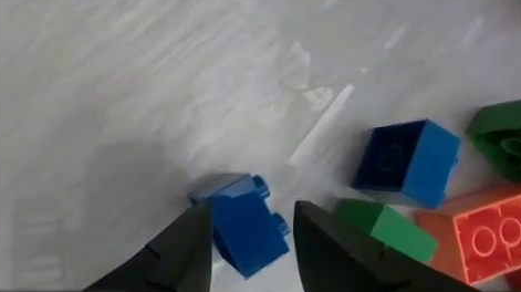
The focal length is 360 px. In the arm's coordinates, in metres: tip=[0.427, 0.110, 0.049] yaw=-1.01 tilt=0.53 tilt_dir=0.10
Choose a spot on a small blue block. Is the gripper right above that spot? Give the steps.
Small blue block: at (240, 223)
Where the gripper would land: (232, 217)
Gap right in the picture ≈ 0.003 m
Gap up in the picture ≈ -0.002 m
Picture right, in the arm's axes = (cos(yaw), sin(yaw)) = (cos(-1.01), sin(-1.01)) = (0.532, -0.847)
Picture up, in the arm's axes = (-sin(yaw), cos(yaw)) = (0.847, 0.532)
Move = gap right · picture right + gap up · picture up = 0.003 · (0.532, -0.847) + (-0.002) · (0.847, 0.532) = (0.000, -0.004) m
Goal = tip + move = (0.427, 0.110) + (0.000, -0.004) = (0.427, 0.106) m
Length of the move = √(0.000² + (-0.004)²) = 0.004 m
Lined up (within 0.02 m)? 0.004 < 0.02, so yes
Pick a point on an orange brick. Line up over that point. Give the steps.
Orange brick: at (490, 235)
Where the gripper would land: (232, 217)
Gap right in the picture ≈ 0.125 m
Gap up in the picture ≈ -0.010 m
Picture right, in the arm's axes = (cos(yaw), sin(yaw)) = (cos(-1.01), sin(-1.01)) = (0.532, -0.847)
Picture up, in the arm's axes = (-sin(yaw), cos(yaw)) = (0.847, 0.532)
Move = gap right · picture right + gap up · picture up = 0.125 · (0.532, -0.847) + (-0.010) · (0.847, 0.532) = (0.058, -0.111) m
Goal = tip + move = (0.427, 0.110) + (0.058, -0.111) = (0.485, -0.001) m
Length of the move = √(0.058² + (-0.111)²) = 0.125 m
Lined up before moving (within 0.02 m)? 0.125 ≥ 0.02, so no
